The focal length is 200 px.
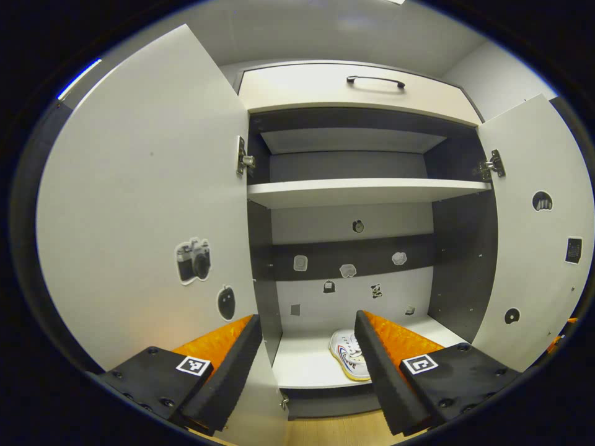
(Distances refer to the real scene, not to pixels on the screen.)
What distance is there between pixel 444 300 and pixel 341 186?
0.52 meters

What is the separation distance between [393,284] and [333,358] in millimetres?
301

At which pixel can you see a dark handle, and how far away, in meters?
(401, 84), 0.263 meters

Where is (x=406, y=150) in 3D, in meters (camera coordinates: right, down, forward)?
(0.343, -0.262, 0.522)

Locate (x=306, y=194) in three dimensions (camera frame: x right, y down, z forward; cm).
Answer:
(1.5, -5.6, 33.7)

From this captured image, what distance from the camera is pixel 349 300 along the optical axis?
517 mm

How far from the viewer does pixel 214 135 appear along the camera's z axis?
194mm

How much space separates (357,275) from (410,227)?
0.23 m

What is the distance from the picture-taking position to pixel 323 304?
20.50 inches

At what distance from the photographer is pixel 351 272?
0.52m

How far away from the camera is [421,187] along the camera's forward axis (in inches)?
11.73

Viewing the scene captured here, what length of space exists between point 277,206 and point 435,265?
526 millimetres

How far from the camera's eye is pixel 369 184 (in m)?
0.29

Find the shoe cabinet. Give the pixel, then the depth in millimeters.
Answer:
[357, 186], 291 millimeters

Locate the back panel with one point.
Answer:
(352,269)

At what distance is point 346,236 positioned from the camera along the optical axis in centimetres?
52.6

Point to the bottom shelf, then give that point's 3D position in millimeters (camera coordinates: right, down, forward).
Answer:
[308,365], at (19, 379, 350)

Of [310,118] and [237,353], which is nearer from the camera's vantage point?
[237,353]

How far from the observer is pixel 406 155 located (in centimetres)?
54.0

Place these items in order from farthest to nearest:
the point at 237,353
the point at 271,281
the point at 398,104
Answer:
the point at 271,281
the point at 398,104
the point at 237,353

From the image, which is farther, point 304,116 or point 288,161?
point 288,161
